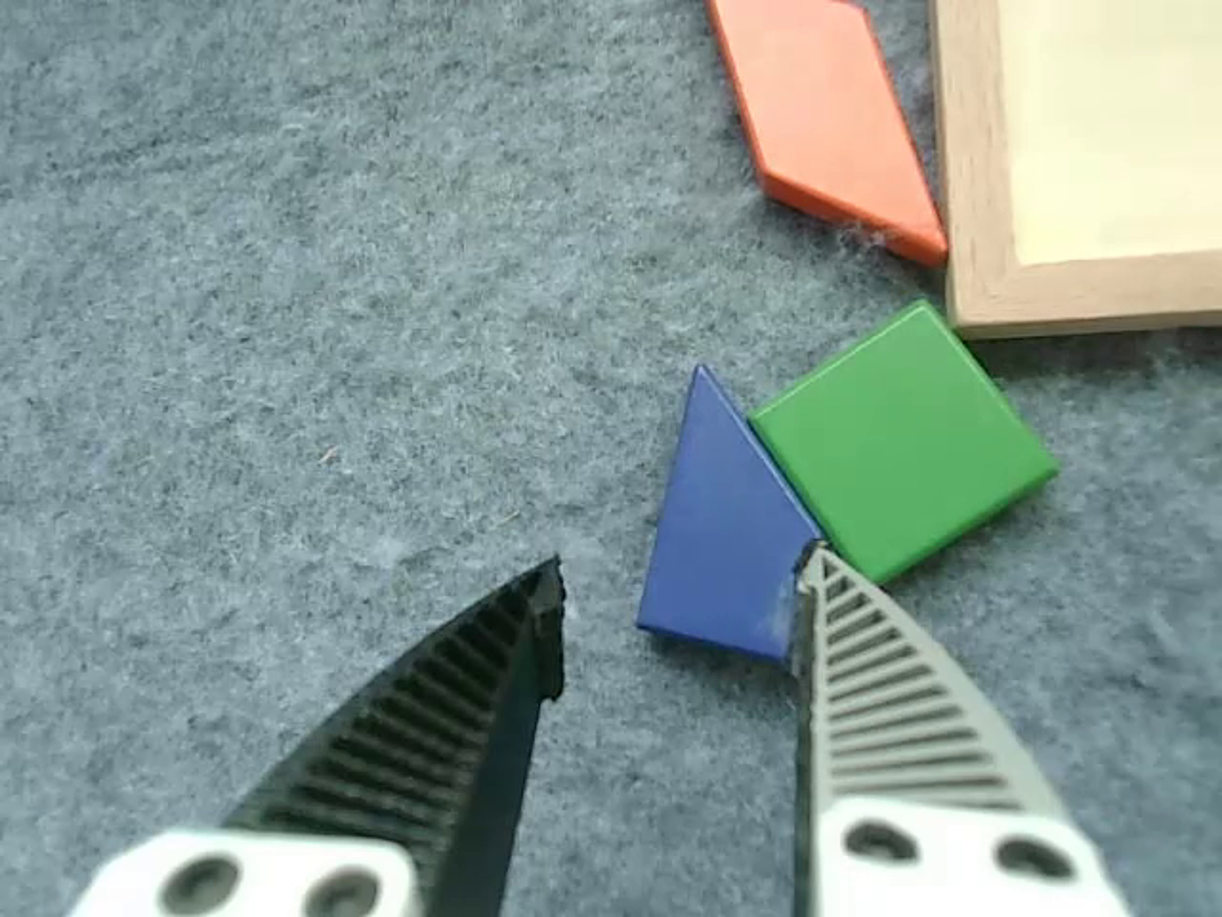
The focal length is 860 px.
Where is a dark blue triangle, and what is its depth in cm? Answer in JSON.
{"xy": [716, 516], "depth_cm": 14.2}
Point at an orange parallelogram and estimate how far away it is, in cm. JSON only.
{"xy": [825, 115], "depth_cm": 15.0}
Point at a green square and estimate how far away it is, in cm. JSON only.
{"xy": [898, 440], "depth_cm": 13.7}
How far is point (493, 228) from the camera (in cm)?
17.3
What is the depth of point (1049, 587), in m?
0.138
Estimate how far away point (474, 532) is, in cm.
16.3
